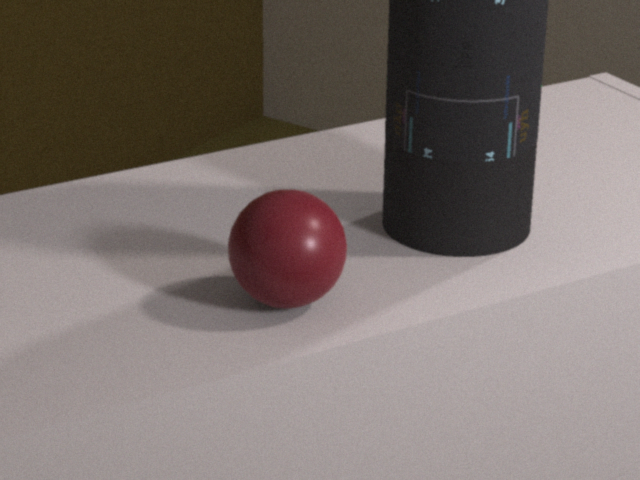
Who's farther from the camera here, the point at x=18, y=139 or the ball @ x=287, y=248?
the point at x=18, y=139
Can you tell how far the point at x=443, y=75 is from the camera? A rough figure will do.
57 centimetres
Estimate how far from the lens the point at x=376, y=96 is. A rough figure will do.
419 centimetres
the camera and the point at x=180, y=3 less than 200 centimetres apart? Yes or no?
no
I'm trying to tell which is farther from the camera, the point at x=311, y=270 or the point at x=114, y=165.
the point at x=114, y=165
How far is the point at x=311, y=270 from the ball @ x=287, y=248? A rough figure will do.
1 centimetre
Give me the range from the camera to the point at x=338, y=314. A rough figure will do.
56 centimetres
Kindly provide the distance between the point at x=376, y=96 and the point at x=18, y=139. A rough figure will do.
103 centimetres
